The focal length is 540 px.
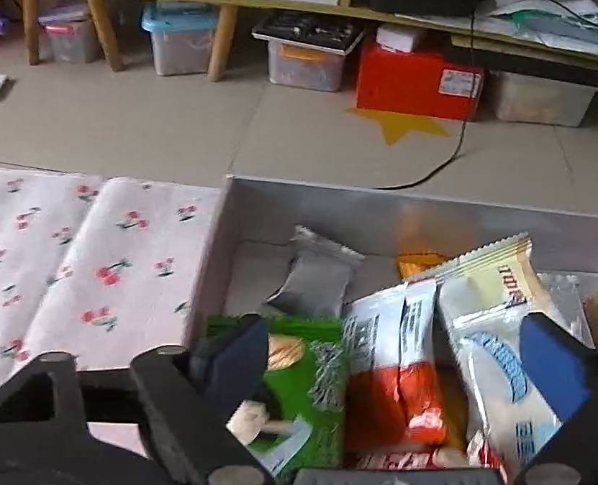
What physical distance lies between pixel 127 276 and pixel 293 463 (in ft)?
0.48

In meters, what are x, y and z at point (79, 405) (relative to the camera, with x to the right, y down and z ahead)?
(-0.037, 0.027, 0.081)

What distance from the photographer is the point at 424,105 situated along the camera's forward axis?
0.95 meters

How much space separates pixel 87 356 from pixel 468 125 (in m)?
0.87

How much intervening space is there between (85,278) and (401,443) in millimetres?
177

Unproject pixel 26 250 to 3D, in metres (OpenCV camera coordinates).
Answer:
(-0.156, 0.007, 0.277)

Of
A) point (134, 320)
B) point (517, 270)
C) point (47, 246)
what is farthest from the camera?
point (47, 246)

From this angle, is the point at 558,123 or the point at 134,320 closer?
the point at 134,320

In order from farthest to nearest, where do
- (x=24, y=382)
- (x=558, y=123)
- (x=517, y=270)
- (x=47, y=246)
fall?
(x=558, y=123) > (x=47, y=246) > (x=517, y=270) > (x=24, y=382)

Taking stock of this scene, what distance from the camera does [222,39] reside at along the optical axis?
0.95 meters

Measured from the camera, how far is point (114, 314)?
25.4 centimetres

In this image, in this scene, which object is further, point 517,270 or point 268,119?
point 268,119

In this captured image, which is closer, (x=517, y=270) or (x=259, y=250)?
(x=517, y=270)

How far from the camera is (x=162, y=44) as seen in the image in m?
0.98

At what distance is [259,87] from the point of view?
1.01 m

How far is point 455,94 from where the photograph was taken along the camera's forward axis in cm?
92.2

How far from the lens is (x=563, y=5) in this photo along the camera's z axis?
0.78m

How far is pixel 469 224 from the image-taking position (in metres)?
0.27

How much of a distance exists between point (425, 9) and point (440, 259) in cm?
67.8

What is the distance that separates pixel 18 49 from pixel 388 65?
87.2 centimetres

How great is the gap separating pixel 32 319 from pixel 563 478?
25.4cm

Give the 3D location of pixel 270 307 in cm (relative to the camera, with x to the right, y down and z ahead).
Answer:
(-1.3, 2.9, 23.5)

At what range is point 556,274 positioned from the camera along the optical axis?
0.28 metres
